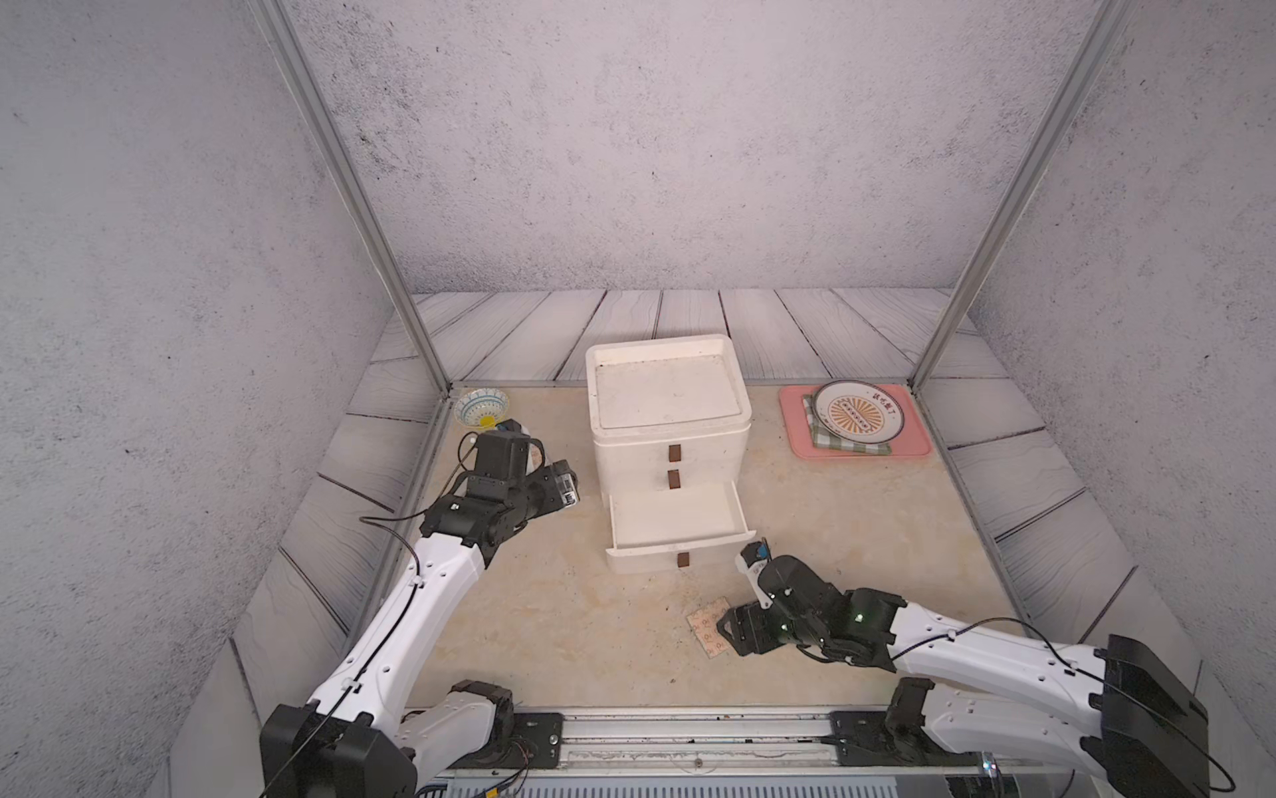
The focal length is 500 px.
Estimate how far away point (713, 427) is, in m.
0.834
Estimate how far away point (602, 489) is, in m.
0.950
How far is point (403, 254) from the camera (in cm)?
101.5
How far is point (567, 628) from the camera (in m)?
0.859
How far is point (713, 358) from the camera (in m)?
0.950
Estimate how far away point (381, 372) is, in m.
1.015
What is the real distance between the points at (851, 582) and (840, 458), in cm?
27.6
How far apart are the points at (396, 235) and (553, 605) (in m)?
0.768
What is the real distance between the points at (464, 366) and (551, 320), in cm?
27.7
